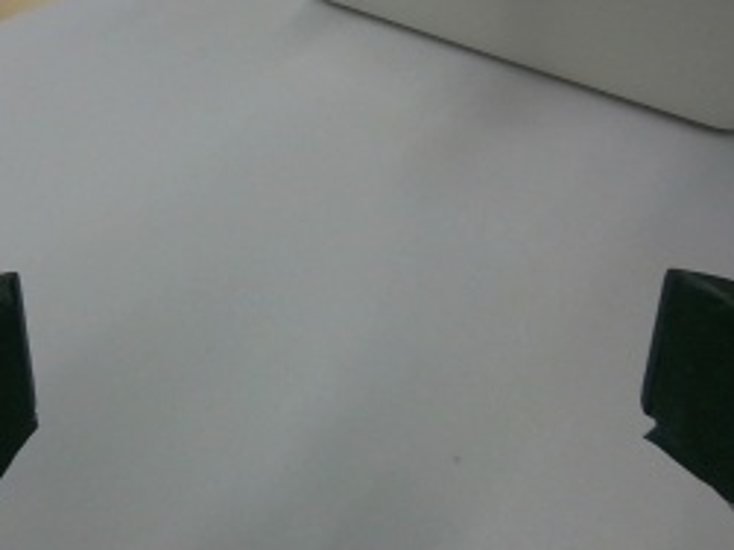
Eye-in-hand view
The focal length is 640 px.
Prompt: what depth is pixel (194, 109) at
Response: 31.7 centimeters

Prompt: Farther one, pixel (340, 118) or pixel (697, 367)?
Response: pixel (340, 118)

Prompt: Pixel (168, 65): more than 70 centimeters from the lens or not?
Response: no

Prompt: For this image, determine the depth of pixel (562, 223).
Response: 28.4 centimeters

Prompt: Where along the depth axis is pixel (445, 144), counting from the camera?
Response: 31.5 centimeters

Prompt: depth from camera for pixel (638, 179)
Response: 31.0 centimeters

